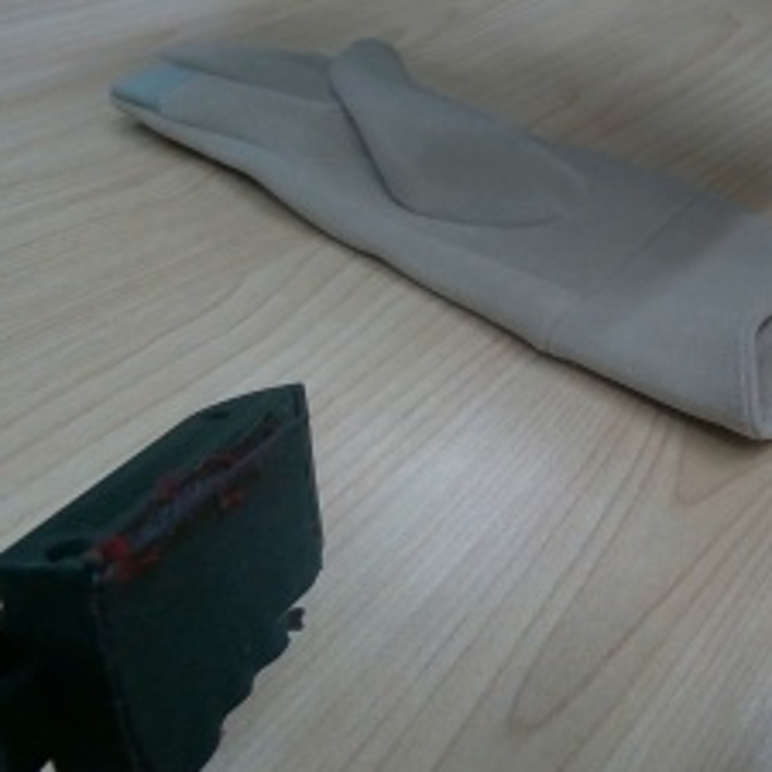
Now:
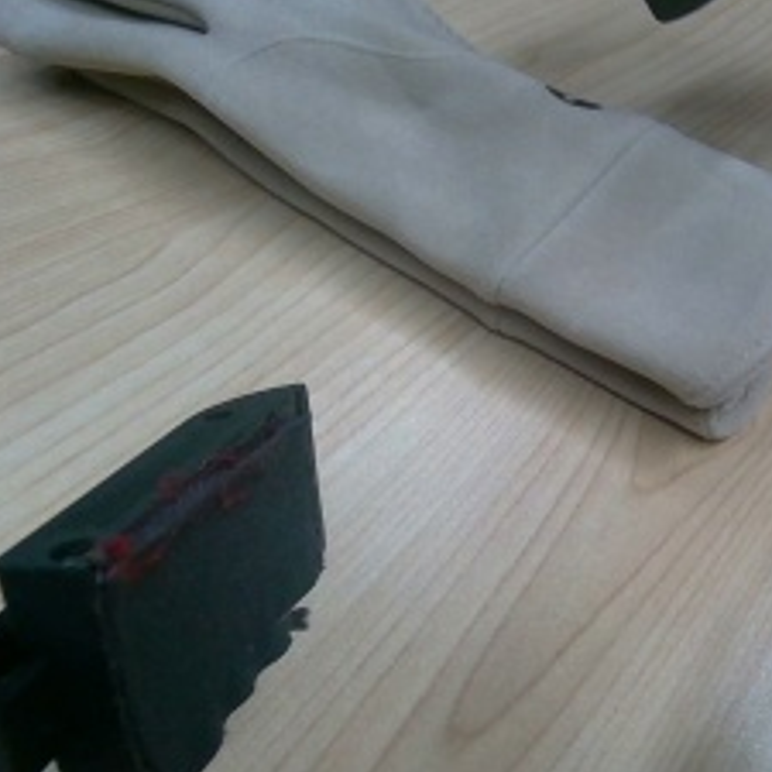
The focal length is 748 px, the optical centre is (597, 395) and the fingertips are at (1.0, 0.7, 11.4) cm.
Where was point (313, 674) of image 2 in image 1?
[384, 672]
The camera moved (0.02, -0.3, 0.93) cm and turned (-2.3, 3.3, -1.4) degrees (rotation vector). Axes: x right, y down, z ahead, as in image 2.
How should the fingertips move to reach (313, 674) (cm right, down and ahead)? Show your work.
In image 1: (384, 672)
Lens distortion: small
Corrected for the turn = (384, 672) rotated by (2.3, -3.3, 1.4) degrees = (334, 637)
Parallax in y = 637 - 674 = -37 px
Pixels from centre = 637 - 395 = 242 px
Depth = (focal length * move down - pixels from centre * move ahead) / parallax = (748 * (-0.3) - 242 * 0.93) / (-37) = (-224.4 - 225.06) / (-37) = -449.46 / (-37) = 12.1 cm
Right of the camera = (x - centre x) * depth / focal length = (313 - 597) * 12.1 / 748 = -4.6 cm
Down from the camera = (y - centre y) * depth / focal length = (674 - 395) * 12.1 / 748 = 4.5 cm
From the fingertips = (right, down, depth) - fingertips = (-4.6, 4.5, 12.1) - (1.0, 0.7, 11.4) = (-5.6, 3.8, 0.7) cm
Would closing now pinch that exact spot? no
